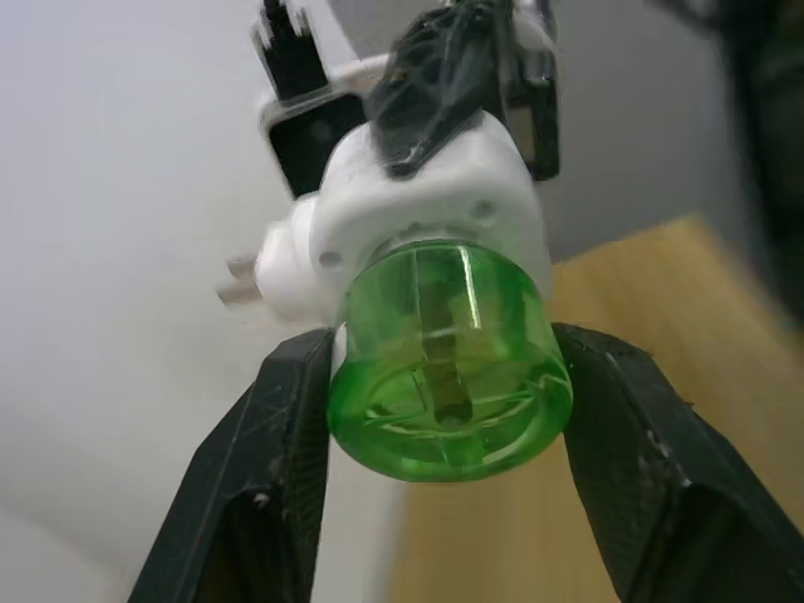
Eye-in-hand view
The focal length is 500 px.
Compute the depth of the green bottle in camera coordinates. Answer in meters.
0.079m

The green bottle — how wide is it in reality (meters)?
0.035m

